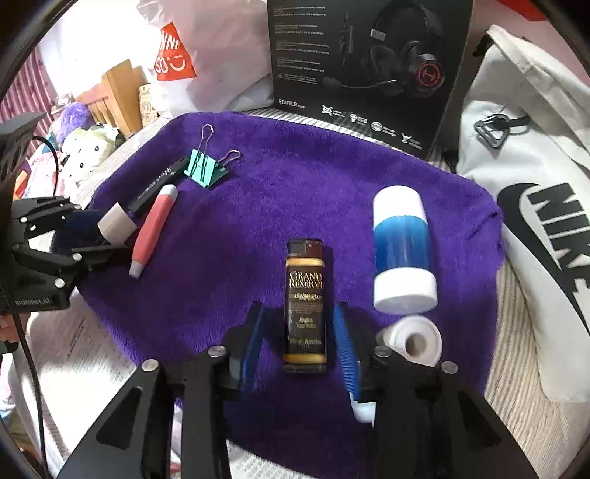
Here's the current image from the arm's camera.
The blue-and-white cylinder located at (402, 251) sits 110 mm from the camera.
The depth at the black Edifier headset box located at (369, 66) is 161 mm.
The distance from the camera to the white tape roll located at (415, 341) is 92 mm.
Between pixel (482, 192) and pixel (392, 123), the one that comes first in depth is pixel (482, 192).
The black Edifier headset box located at (369, 66) and the white tape roll located at (415, 341) are 234 mm apart.
Measured from the camera, pixel (283, 417) is 97 mm away.
